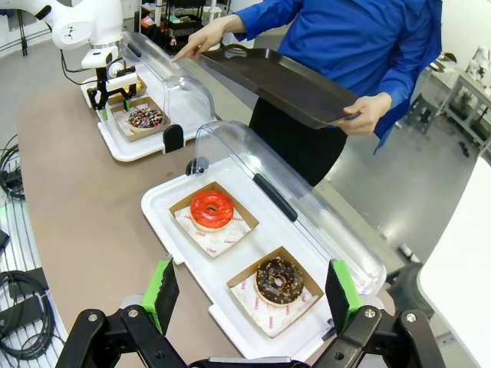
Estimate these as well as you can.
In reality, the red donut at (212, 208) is 9 centimeters wide.
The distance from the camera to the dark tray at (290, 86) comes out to 64 centimeters.
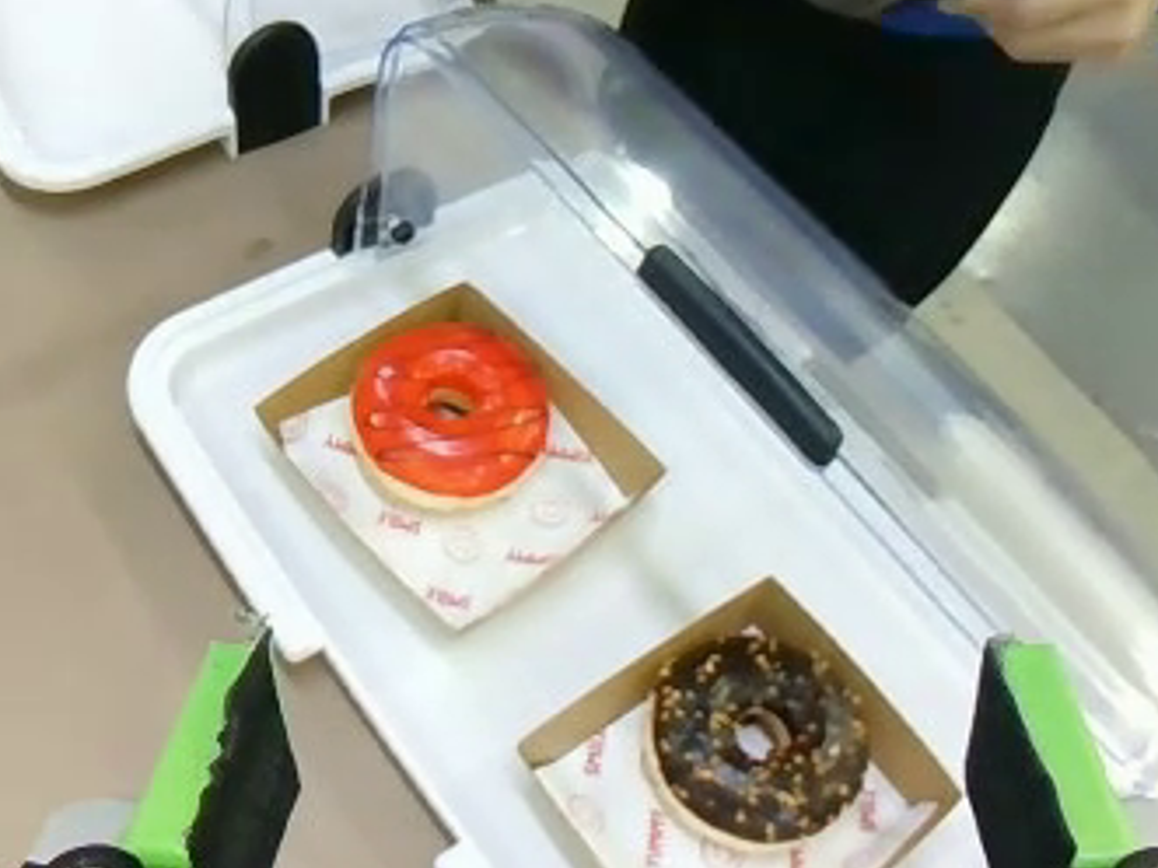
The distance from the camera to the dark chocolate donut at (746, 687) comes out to 51 centimeters.
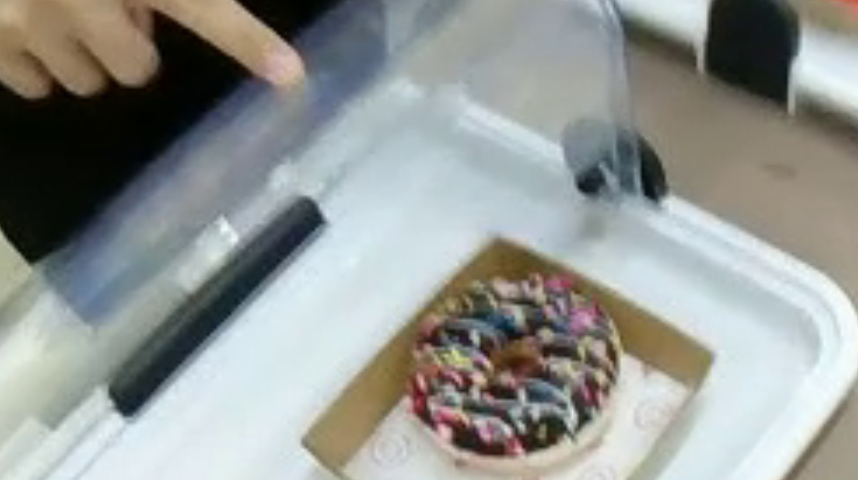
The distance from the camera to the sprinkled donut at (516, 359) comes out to 56 centimeters.
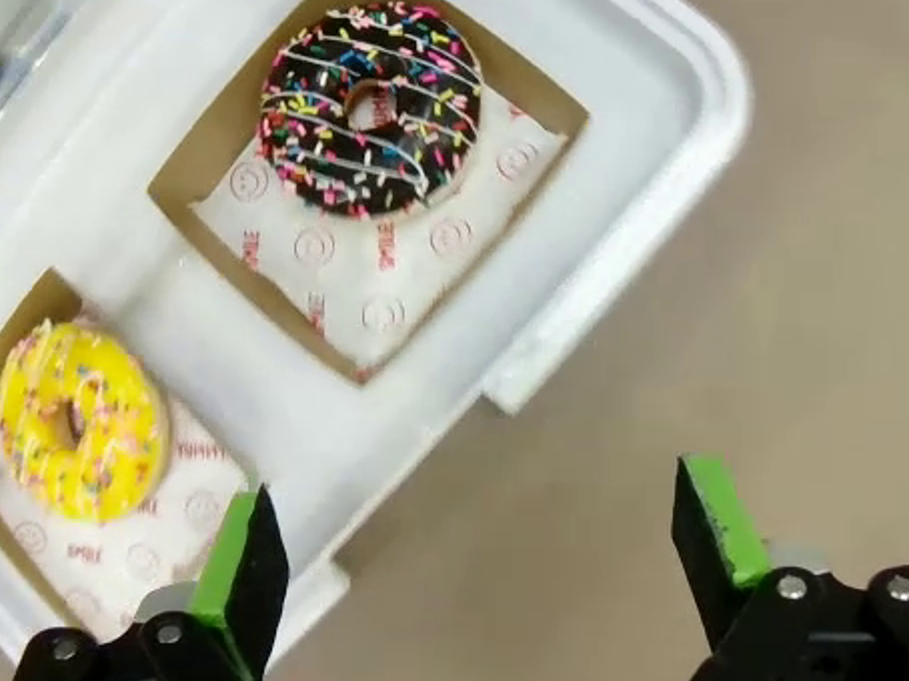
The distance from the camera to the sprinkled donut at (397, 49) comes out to 28 centimeters.
